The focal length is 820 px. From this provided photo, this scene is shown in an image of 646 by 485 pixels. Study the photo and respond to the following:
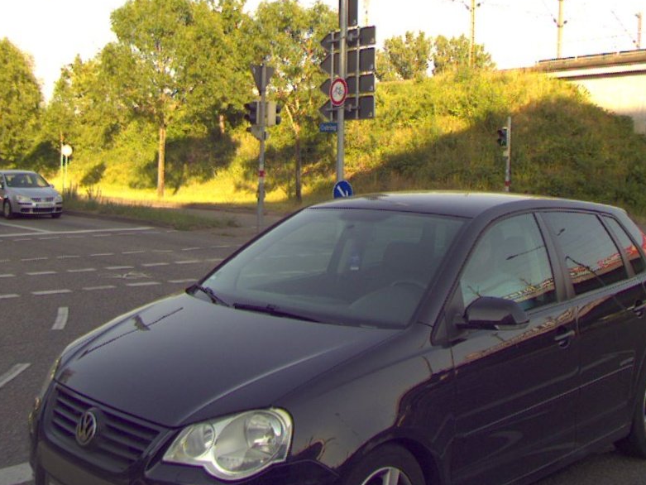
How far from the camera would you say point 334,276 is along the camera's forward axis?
187 inches

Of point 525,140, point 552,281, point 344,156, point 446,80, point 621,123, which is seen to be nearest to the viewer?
point 552,281

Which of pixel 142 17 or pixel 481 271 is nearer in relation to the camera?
pixel 481 271

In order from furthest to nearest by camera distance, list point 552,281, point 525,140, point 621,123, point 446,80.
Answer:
1. point 446,80
2. point 621,123
3. point 525,140
4. point 552,281

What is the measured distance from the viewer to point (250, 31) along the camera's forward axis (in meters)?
32.6

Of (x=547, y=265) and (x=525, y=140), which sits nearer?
(x=547, y=265)

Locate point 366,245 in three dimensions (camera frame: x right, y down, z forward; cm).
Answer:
(25, 1, 502)

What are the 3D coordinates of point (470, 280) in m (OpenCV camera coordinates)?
(0.76, 0.19, 4.46)

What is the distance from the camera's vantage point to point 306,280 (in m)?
4.65

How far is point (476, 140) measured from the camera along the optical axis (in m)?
36.4

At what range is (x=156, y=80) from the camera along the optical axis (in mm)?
37461

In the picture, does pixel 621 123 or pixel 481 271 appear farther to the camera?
pixel 621 123

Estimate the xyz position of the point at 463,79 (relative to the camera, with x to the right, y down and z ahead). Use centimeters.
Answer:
(667, -754, 3993)

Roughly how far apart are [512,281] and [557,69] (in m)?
38.9

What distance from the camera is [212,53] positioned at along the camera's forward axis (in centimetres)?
3891

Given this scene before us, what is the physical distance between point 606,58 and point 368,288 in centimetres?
3711

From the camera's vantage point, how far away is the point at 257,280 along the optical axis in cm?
441

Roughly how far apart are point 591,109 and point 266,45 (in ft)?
52.7

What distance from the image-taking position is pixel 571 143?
3503cm

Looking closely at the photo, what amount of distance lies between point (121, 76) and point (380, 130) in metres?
12.7

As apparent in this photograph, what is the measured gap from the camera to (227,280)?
4265 mm

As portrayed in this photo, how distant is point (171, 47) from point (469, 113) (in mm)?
14348

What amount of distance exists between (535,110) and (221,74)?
14525 mm
